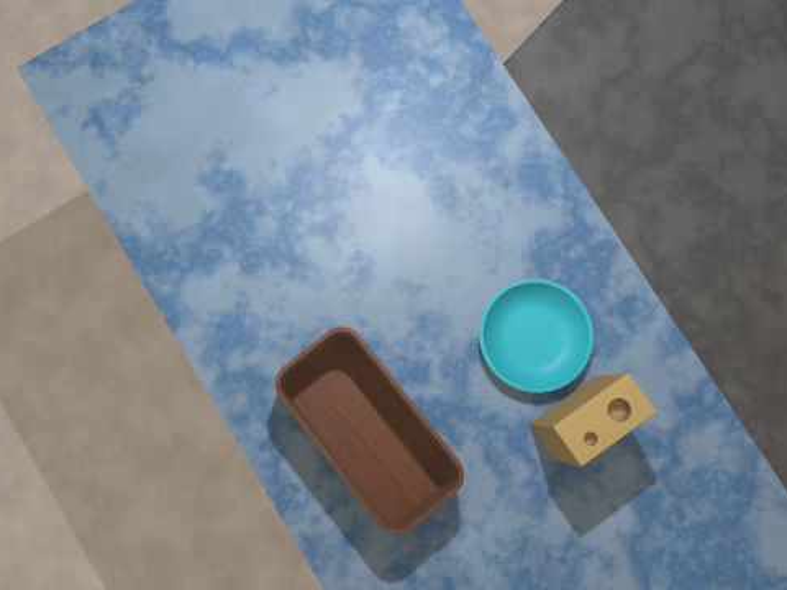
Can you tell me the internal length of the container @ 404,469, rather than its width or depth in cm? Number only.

14.0

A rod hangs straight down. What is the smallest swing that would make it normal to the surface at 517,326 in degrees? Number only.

0

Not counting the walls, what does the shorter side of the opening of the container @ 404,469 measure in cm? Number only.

6.7

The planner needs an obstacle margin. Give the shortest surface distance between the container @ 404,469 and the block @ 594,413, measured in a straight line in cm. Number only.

6.6

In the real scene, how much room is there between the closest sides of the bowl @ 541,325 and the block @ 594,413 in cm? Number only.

1.0

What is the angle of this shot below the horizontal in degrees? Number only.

82

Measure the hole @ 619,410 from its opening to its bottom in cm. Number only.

1.2

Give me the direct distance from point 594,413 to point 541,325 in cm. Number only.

10.2

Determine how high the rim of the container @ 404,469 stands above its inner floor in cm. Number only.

4.9

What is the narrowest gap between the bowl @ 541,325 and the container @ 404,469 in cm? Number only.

6.5

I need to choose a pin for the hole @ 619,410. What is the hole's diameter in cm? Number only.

1.7

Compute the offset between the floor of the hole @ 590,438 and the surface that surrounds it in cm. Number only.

0.8

